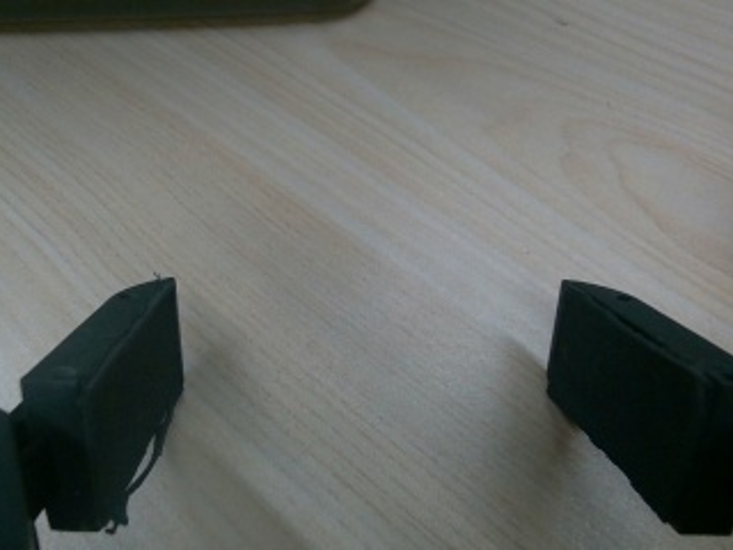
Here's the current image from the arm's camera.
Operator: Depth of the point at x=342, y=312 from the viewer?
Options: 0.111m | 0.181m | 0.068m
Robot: 0.111m
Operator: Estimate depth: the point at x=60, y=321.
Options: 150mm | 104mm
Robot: 104mm
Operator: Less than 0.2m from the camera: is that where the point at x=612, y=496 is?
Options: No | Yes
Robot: Yes
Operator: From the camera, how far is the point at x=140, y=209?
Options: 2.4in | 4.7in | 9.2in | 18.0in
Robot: 4.7in
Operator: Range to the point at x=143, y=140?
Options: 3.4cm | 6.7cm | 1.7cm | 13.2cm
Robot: 13.2cm
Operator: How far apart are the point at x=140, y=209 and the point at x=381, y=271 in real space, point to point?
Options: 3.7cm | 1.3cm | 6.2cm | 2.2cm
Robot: 6.2cm
